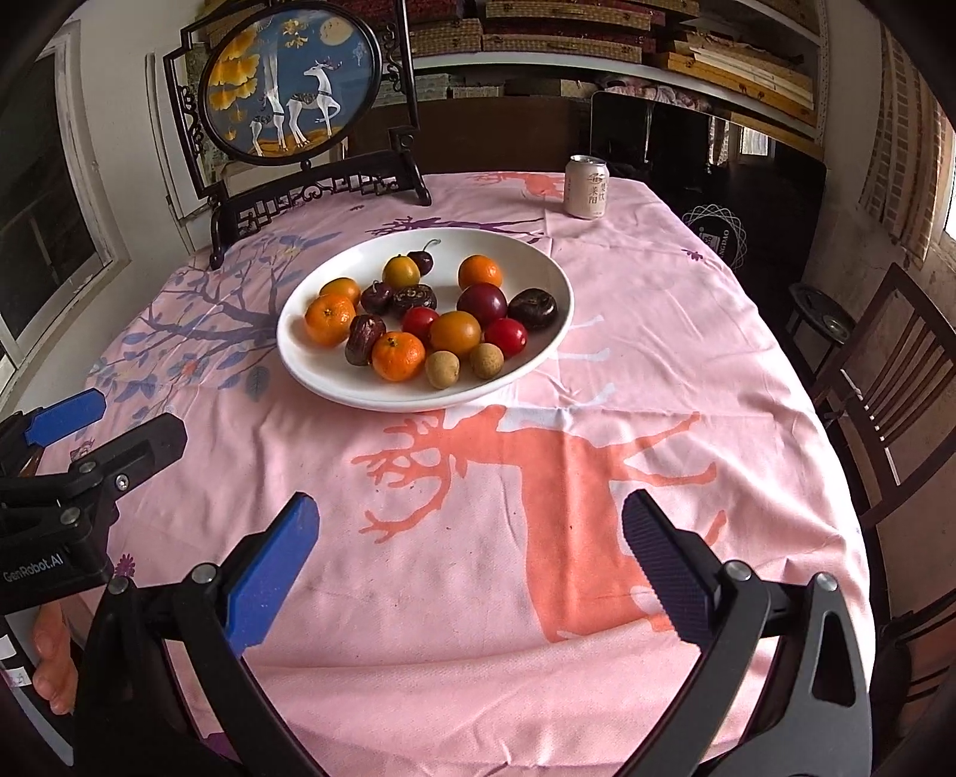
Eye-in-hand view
| depth of the red fruit seen at column 502, row 333 (cm) | 26.4 |
| the white oval plate seen at column 323, row 370 depth estimate (cm) | 27.4 |
| the smooth round orange fruit seen at column 396, row 352 span across (cm) | 3.9 |
